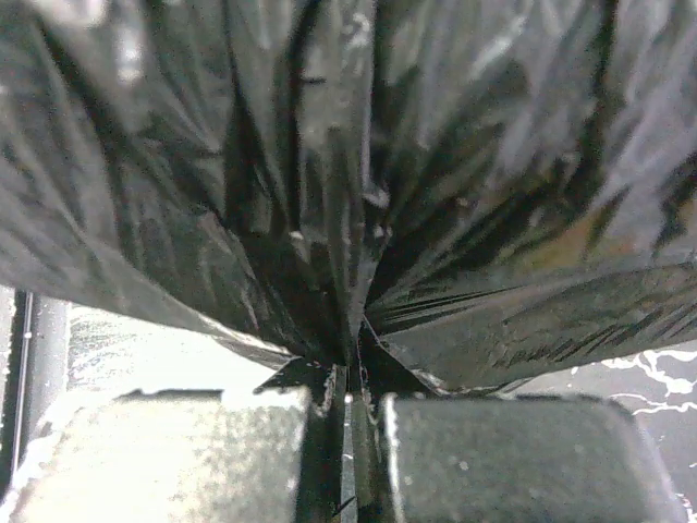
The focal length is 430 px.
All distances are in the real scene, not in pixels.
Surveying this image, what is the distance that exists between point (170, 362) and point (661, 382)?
0.424m

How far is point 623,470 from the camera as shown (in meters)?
0.031

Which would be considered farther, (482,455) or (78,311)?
(78,311)

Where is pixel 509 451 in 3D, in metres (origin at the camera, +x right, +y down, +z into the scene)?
(0.012, 0.014, 0.032)

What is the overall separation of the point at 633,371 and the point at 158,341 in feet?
1.350

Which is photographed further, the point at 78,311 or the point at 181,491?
the point at 78,311

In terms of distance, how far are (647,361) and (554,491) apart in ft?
1.416

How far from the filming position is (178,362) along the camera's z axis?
0.351 m

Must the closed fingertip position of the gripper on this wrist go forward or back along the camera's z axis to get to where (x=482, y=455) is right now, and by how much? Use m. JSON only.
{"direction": "back", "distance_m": 0.117}

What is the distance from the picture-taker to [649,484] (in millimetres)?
30

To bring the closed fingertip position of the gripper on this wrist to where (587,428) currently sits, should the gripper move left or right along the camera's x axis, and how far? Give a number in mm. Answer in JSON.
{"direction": "right", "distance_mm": 20}

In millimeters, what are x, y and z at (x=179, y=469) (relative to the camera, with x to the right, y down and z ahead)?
(-13, 15, 31)

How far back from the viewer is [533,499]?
0.097 feet

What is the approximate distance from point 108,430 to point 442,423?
2.7 centimetres

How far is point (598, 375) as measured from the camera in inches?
14.55

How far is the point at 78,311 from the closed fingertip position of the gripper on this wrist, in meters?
0.312

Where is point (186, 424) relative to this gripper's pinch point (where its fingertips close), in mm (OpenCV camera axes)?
(-11, -7, -116)

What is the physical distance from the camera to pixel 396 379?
86 millimetres

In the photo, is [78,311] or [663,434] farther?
[78,311]

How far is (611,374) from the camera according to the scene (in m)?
0.371

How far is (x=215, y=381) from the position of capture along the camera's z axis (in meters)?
0.348

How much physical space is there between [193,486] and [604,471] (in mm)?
30

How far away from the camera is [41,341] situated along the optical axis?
13.79 inches

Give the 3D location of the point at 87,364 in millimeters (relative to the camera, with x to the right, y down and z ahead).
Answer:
(-217, 80, 346)
